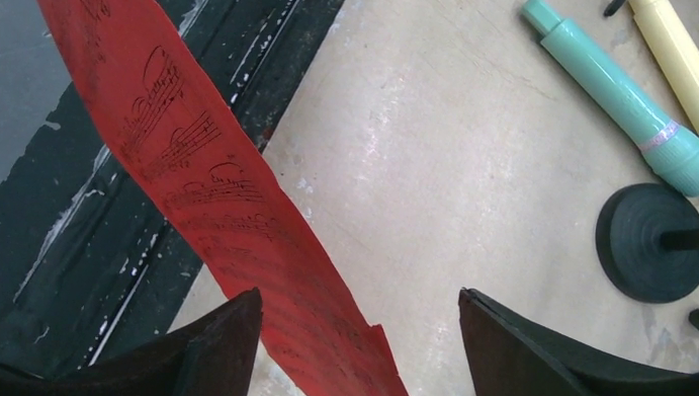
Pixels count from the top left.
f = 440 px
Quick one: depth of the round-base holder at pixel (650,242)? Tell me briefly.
Maybe 37.6 cm.
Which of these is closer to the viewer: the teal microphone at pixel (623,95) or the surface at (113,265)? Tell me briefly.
Looks like the surface at (113,265).
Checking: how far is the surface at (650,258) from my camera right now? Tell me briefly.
It's roughly 37.4 cm from the lens.
